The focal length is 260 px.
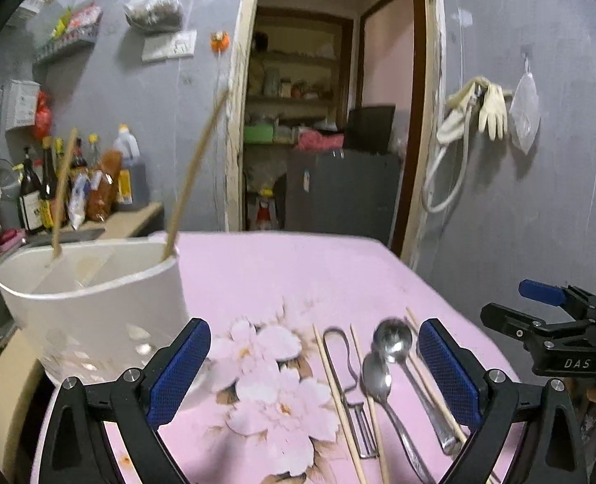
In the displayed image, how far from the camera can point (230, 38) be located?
0.568m

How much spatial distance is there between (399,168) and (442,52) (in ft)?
2.256

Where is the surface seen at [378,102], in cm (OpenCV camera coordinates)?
(51.7, -92.2, 143.3)

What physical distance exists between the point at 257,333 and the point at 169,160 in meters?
0.649

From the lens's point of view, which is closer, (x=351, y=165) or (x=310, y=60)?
(x=351, y=165)

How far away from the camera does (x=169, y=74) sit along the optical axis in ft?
1.868

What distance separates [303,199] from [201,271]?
3.386ft

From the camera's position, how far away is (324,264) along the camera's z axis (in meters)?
0.403

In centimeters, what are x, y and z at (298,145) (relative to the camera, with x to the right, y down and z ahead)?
(0.1, -69.5, 175.7)

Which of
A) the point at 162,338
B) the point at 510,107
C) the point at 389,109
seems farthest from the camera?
the point at 389,109

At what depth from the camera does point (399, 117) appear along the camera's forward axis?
3.907ft

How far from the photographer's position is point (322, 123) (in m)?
1.902

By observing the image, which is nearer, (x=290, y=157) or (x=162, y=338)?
(x=162, y=338)

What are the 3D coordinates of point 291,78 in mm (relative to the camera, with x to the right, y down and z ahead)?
(-68, -1332, 1774)

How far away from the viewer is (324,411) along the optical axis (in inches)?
6.83

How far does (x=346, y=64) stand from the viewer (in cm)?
167.7

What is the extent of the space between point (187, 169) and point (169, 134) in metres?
0.126

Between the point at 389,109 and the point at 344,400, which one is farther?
the point at 389,109

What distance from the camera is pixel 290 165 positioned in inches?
59.99

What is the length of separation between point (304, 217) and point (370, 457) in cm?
123.8

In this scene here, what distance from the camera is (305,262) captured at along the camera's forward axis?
405 mm

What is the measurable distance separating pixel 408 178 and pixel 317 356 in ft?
3.070

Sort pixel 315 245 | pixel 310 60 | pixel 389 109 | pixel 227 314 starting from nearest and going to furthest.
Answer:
pixel 227 314 < pixel 315 245 < pixel 389 109 < pixel 310 60
